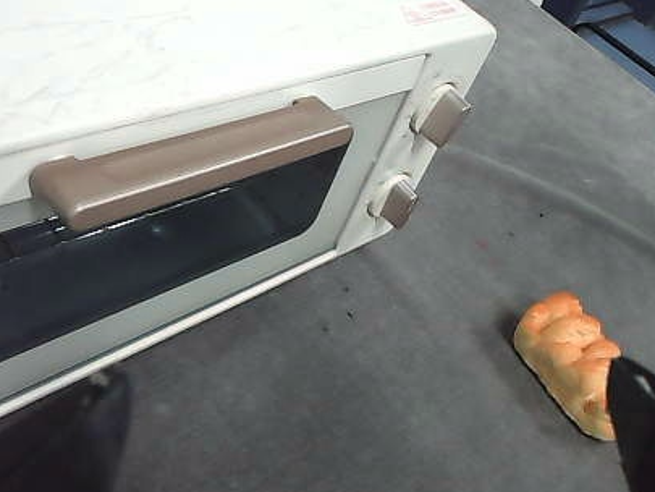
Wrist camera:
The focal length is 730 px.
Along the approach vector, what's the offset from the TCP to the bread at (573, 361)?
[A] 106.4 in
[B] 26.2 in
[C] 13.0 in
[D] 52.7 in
C
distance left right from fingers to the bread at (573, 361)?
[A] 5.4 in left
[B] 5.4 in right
B
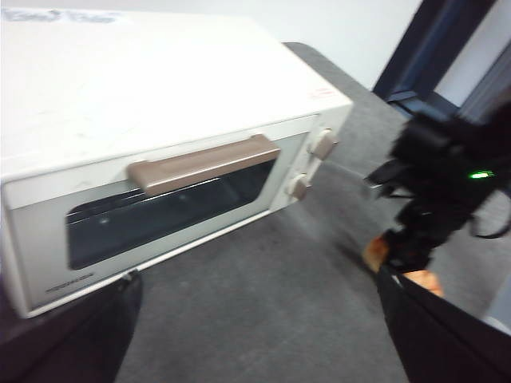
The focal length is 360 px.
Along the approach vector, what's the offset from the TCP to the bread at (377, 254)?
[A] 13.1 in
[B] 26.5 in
A
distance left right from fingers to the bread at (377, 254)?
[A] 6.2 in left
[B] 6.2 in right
B
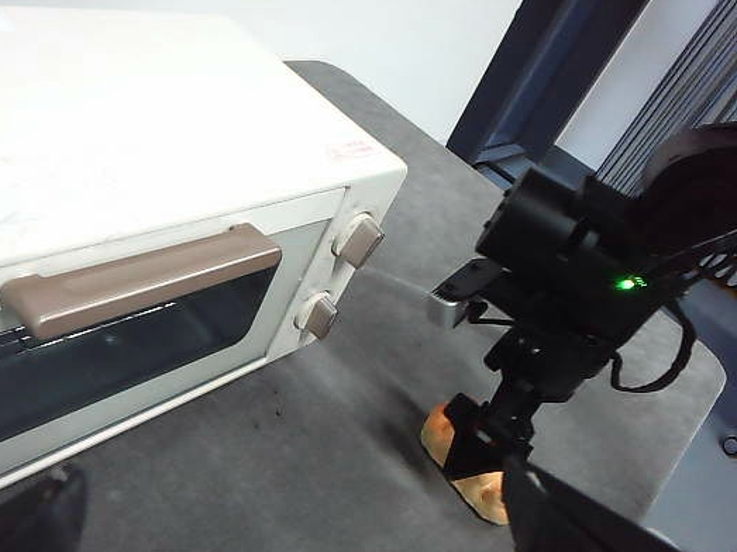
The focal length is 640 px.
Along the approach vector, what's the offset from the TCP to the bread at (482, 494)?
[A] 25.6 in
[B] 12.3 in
B
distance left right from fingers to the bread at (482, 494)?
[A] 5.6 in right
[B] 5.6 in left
A
